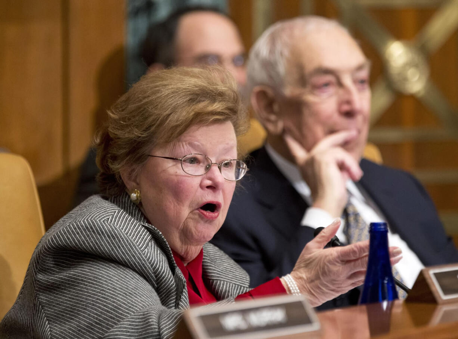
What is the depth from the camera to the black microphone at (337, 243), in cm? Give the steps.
Edges: (315, 229), (408, 293)
Real span across the line of sight ≈ 18.2 cm
Span in the image = √((408 − 315)² + (293 − 229)²) = 113 px
Focal length ≈ 2670 px
Depth = focal length × real span ÷ span in the image = 2670 × 18.2 ÷ 113 = 430.0 cm
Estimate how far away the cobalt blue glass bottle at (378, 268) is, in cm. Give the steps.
Edges: (371, 222), (380, 302)
Real span across the line of sight ≈ 12.5 cm
Span in the image = √((380 − 371)² + (302 − 222)²) = 81 px
Depth = focal length × real span ÷ span in the image = 2670 × 12.5 ÷ 81 = 412.0 cm
